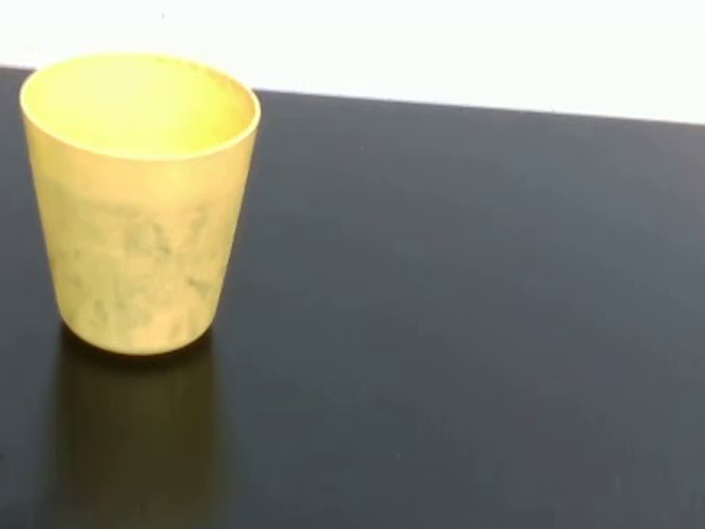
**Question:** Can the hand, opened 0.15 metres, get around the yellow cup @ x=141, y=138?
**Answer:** Yep.

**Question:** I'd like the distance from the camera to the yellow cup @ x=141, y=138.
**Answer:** Looks like 39.5 centimetres.

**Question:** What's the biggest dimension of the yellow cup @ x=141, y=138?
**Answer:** I'd say 10.6 centimetres.

